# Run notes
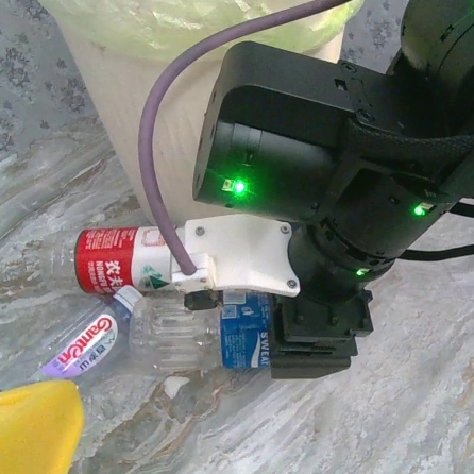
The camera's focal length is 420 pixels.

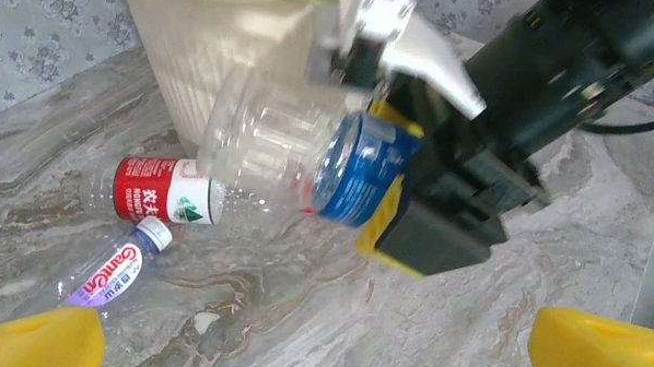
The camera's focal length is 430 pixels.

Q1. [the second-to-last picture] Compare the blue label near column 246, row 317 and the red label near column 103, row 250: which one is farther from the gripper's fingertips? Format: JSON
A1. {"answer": "red label"}

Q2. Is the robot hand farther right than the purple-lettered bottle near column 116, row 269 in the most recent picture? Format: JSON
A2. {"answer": true}

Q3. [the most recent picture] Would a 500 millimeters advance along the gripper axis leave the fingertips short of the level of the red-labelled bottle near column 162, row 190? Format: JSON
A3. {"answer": false}

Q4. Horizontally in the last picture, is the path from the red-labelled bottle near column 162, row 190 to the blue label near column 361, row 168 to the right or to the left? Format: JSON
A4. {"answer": "right"}

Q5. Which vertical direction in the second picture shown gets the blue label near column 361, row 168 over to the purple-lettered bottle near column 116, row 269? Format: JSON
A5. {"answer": "down"}

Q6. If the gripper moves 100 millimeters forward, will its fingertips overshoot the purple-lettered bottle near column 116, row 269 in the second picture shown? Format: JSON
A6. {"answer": false}

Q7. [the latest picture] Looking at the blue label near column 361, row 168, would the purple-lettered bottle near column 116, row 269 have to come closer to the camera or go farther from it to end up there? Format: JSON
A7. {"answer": "closer"}

